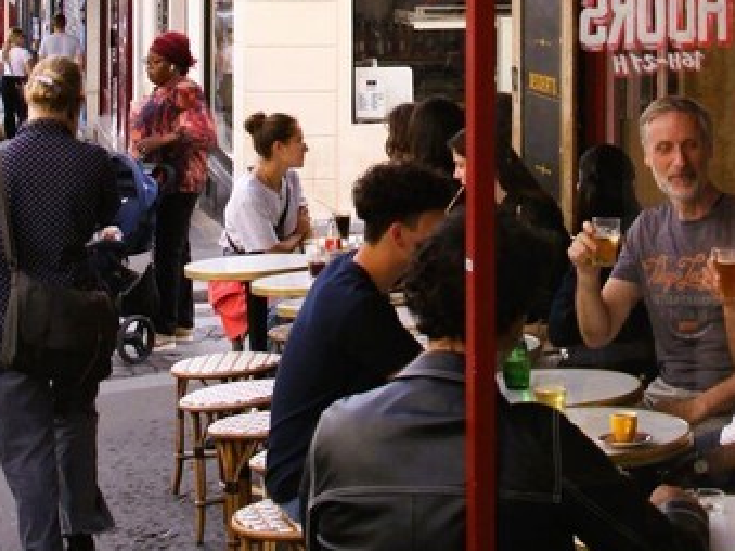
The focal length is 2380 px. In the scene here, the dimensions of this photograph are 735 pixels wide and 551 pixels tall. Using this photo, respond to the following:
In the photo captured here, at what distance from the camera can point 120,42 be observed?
3636 centimetres

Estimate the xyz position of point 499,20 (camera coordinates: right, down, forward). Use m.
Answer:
(0.27, -0.53, 4.89)

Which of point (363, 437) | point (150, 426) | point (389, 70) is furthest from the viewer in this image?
point (389, 70)

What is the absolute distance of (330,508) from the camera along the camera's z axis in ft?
15.3

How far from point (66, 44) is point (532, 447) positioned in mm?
27028

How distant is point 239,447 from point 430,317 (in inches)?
133

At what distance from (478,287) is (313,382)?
97cm

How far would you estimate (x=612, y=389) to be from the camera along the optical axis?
243 inches

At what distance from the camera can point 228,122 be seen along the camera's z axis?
76.9ft

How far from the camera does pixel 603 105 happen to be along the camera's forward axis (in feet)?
19.7

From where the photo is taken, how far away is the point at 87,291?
305 inches

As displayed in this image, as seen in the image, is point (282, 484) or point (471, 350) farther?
point (282, 484)

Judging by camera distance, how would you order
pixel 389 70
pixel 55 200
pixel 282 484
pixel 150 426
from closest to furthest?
pixel 282 484, pixel 55 200, pixel 150 426, pixel 389 70

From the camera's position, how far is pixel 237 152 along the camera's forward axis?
21.4 metres

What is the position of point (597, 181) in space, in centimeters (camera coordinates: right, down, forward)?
(64, -26, 658)

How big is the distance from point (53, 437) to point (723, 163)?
9.44 ft

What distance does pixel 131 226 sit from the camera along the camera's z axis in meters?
9.85

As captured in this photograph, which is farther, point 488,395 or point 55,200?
point 55,200

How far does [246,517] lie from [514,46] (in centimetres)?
173

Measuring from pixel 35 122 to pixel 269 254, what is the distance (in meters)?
2.60

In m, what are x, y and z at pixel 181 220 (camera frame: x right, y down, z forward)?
(-1.08, -0.32, 13.90)

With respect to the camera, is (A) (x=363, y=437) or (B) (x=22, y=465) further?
(B) (x=22, y=465)

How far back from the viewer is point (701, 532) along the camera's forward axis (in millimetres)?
5066
